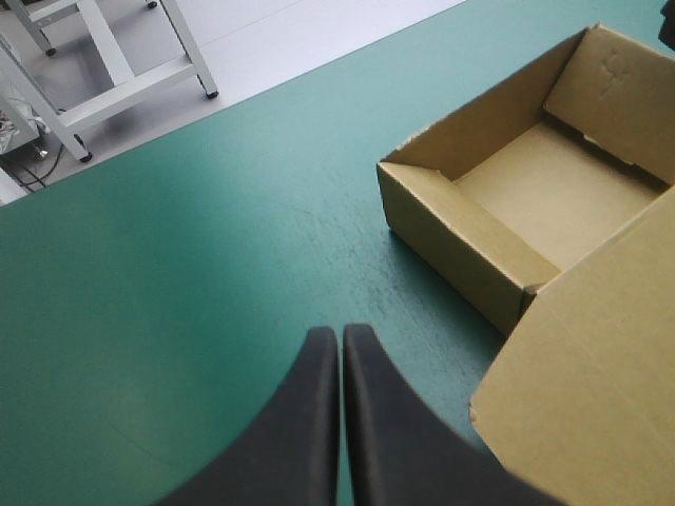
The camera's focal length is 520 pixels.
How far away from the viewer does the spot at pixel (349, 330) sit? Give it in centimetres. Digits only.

11.0

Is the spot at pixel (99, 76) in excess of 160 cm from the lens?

yes

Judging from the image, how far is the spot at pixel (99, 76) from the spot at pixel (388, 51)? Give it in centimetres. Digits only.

225.3

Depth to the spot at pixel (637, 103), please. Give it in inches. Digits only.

20.3

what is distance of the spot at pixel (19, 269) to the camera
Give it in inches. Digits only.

25.9

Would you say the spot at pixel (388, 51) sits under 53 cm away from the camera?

no

